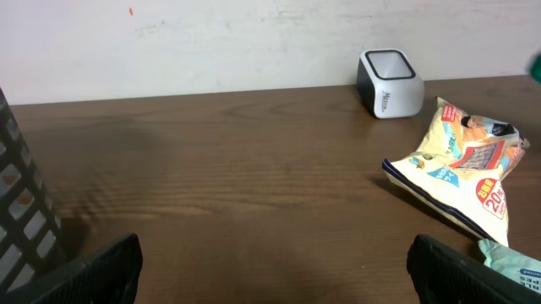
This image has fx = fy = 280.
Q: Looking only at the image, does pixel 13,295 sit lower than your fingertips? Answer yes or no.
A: yes
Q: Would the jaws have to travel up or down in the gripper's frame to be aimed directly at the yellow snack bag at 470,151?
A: down
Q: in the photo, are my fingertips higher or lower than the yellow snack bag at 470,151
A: lower
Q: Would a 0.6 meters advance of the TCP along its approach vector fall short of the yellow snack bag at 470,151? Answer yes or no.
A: no
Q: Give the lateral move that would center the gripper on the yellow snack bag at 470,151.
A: right: 0.242 meters
